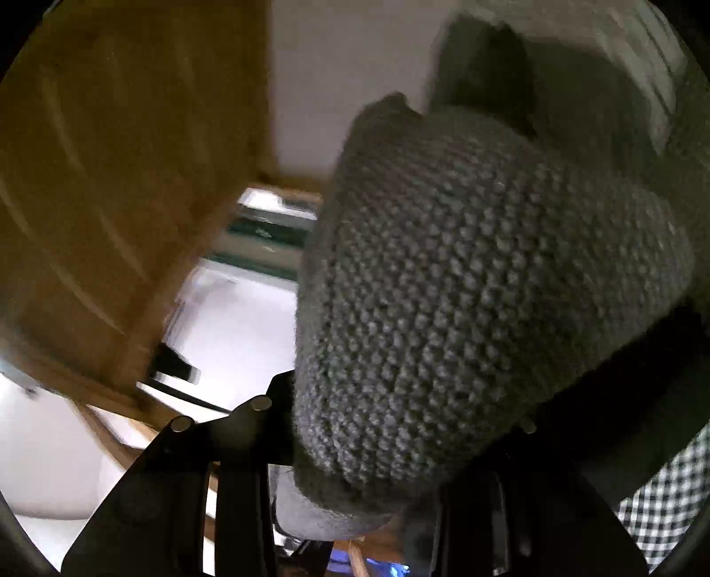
Can you measure the surface at column 288, row 283 to the surface at column 128, row 196, in millimetres? Answer: 1659 millimeters.
I'd like the distance from the camera to the surface at column 128, row 196. (in millimetres) Answer: 531 millimeters.
What is the Euclidean distance between the surface at column 229, row 382 and the surface at column 301, row 159, in millimetres? Answer: 1814 millimeters.
Is the surface at column 229, row 382 further away from the camera than the surface at column 271, row 85? Answer: Yes.
How far is the surface at column 380, row 91 from where the picture was taken, in millimetres? Answer: 788 millimeters.
What's the range from the camera to the surface at column 301, row 159, in millimetres? Answer: 1112 millimeters.
